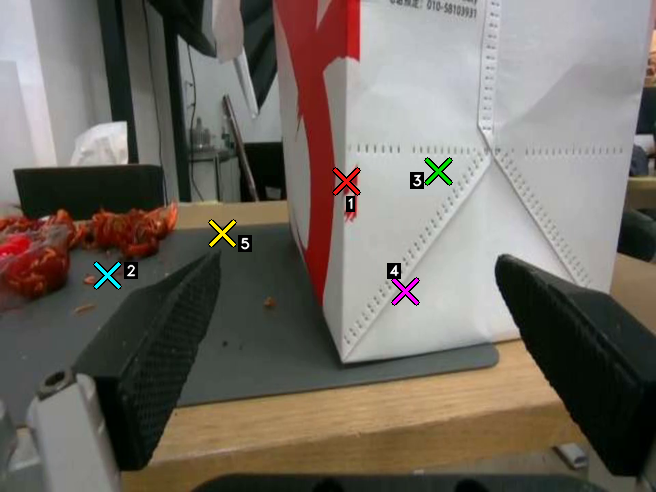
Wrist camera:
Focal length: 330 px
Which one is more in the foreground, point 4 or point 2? point 4
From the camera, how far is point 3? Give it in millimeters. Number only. 191
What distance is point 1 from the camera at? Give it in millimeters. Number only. 179
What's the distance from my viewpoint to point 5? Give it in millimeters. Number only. 510
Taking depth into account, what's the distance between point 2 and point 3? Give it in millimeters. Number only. 355
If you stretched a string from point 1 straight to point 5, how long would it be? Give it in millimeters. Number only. 374
